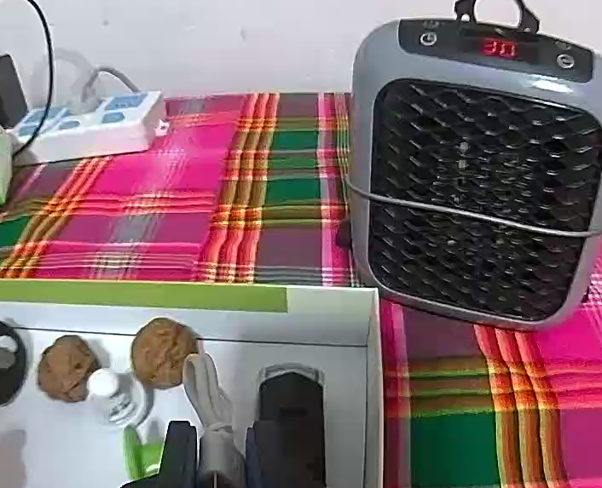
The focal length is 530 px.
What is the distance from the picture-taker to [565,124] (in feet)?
0.562

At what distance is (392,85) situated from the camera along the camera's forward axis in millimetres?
191

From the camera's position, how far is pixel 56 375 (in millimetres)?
194

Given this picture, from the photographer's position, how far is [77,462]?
0.184 metres

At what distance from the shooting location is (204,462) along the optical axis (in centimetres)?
11.0

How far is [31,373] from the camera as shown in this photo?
0.727ft

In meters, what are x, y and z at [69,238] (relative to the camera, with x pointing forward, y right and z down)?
(0.307, -0.144, -0.006)

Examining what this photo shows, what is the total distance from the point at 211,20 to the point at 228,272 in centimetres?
31.6

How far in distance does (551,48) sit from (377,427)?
0.151 m

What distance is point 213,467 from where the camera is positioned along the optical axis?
0.108 metres

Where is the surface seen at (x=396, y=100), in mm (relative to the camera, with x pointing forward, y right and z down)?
(193, 37, -55)

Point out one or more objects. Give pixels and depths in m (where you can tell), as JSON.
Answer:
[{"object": "black block", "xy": [292, 416]}, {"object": "grey heater", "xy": [488, 178], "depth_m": 0.196}, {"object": "green-rimmed white box", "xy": [368, 382]}]

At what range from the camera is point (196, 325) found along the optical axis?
230 mm

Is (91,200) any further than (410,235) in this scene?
Yes

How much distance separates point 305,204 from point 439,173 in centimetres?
13.9

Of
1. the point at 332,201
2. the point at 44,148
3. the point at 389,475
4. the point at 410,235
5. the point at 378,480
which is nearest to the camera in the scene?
the point at 378,480

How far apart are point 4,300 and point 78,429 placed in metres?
0.084

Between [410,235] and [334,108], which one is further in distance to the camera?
[334,108]
